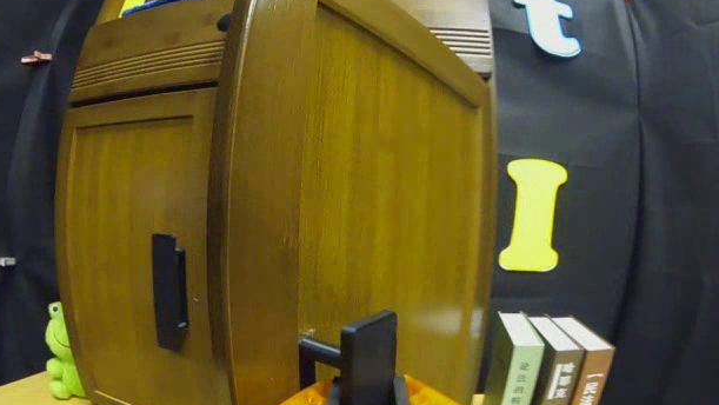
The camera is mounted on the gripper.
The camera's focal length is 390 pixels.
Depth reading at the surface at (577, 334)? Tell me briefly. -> Maybe 41.9 cm.
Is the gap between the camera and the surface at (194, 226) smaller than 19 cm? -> no
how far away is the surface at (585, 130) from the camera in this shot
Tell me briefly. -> Depth: 85.1 cm.
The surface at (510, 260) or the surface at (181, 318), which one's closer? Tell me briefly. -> The surface at (181, 318), I think.
